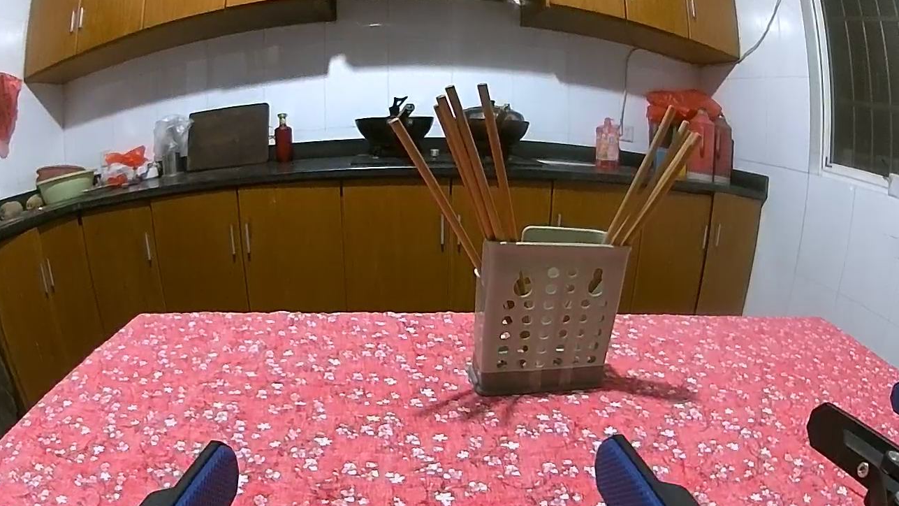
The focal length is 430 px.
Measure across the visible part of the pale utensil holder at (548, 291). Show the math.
Real size ~ 15.6 cm
Edge pixels: (542, 391), (556, 227)
Apparent size = sqrt((556 - 542)**2 + (391 - 227)**2) = 165 px
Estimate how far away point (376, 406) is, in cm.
37.1
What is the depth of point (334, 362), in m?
0.441
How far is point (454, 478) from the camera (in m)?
0.288
